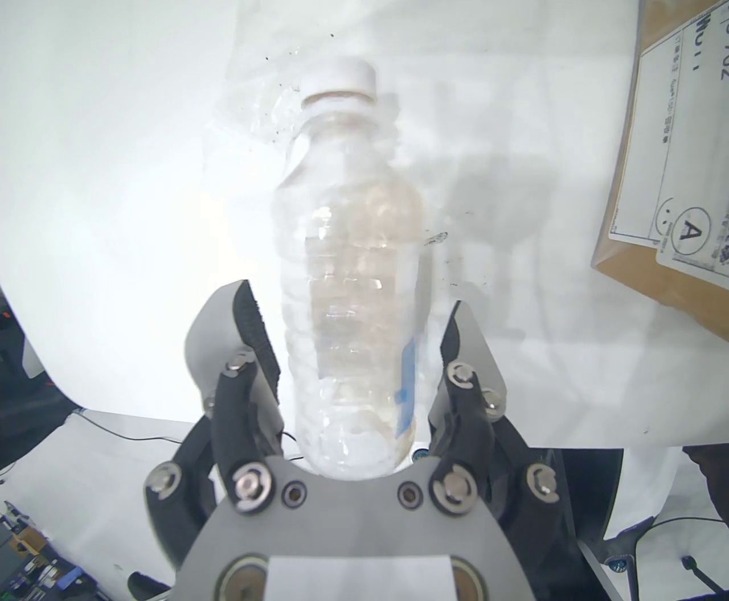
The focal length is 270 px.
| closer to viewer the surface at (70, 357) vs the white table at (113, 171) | the white table at (113, 171) |
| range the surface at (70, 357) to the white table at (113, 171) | 0.218 meters |
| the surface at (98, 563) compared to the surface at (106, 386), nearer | the surface at (106, 386) |
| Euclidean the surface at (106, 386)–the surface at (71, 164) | 0.209 meters |
